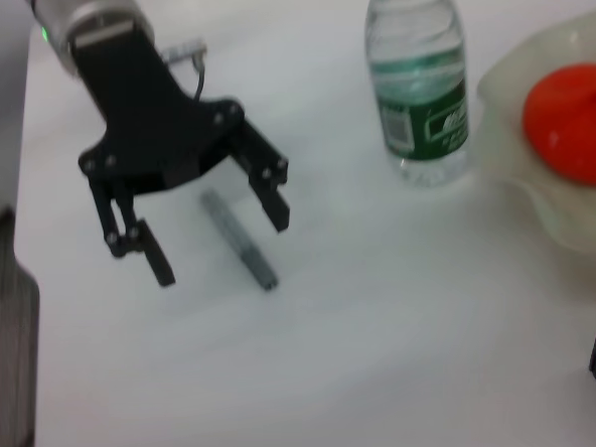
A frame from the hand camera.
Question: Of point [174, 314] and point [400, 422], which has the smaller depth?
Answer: point [400, 422]

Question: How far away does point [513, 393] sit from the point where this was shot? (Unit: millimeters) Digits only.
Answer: 330

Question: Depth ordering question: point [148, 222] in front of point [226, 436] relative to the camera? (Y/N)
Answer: N.

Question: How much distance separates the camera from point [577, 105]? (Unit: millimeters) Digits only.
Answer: 371

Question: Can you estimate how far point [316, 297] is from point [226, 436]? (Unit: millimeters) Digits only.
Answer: 102

